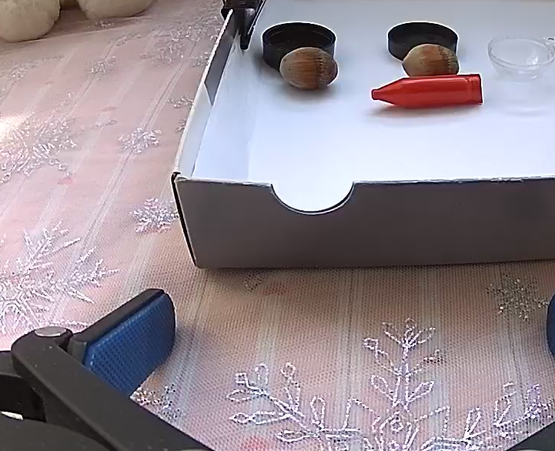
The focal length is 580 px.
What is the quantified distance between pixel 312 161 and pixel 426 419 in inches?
4.11

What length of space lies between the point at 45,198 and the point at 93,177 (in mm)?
21

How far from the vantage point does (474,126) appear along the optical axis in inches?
8.38

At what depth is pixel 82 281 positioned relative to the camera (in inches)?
6.83

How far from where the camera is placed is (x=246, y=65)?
247 mm

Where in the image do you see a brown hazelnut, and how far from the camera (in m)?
(309, 68), 0.230 m

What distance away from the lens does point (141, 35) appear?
294 millimetres

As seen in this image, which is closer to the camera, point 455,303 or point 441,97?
point 455,303

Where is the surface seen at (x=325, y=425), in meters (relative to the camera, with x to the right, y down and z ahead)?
(0.010, 0.049, 0.134)

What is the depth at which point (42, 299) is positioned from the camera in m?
0.169

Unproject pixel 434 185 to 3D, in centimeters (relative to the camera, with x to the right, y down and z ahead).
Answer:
(4.0, -1.0, 14.2)

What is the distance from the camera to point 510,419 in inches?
5.05

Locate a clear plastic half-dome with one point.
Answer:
(523, 57)

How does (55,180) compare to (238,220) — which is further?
(55,180)

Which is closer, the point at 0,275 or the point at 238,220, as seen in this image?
the point at 238,220

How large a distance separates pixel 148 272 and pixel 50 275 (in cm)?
3.4

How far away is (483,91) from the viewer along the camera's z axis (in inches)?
9.03

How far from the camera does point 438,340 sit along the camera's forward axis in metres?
0.148

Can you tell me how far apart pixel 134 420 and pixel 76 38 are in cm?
28.0
